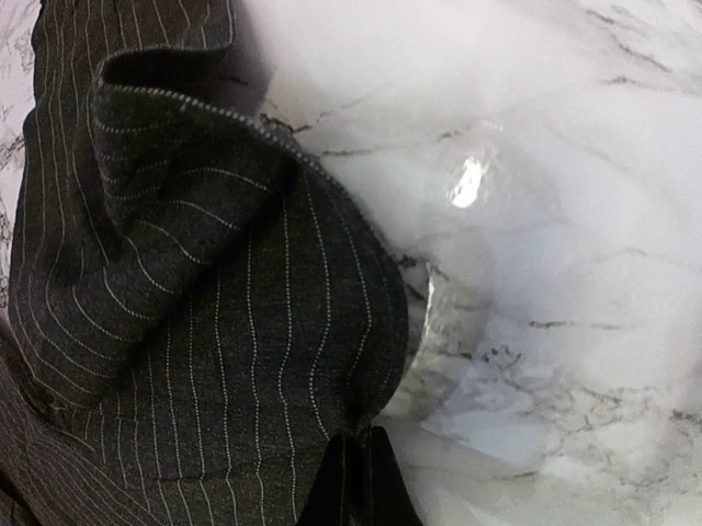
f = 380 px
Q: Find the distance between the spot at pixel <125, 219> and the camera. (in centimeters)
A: 11.3 centimeters
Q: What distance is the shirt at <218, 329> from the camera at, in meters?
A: 0.110 meters
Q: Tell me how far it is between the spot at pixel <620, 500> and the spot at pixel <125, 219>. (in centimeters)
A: 18.3 centimeters
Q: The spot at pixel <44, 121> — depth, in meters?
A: 0.143 meters
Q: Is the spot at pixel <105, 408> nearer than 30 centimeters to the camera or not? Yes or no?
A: Yes
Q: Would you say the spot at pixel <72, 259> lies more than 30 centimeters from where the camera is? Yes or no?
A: No
